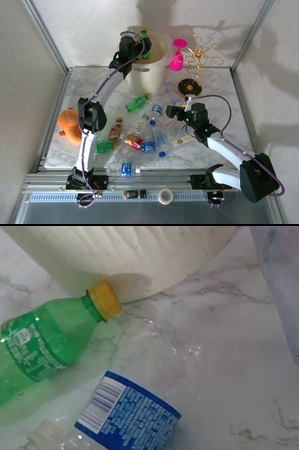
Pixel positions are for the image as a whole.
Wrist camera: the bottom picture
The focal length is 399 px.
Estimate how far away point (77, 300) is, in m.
0.33
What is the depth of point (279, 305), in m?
0.25
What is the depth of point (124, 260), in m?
0.32
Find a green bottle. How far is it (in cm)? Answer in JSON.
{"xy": [24, 349], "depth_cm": 31.3}
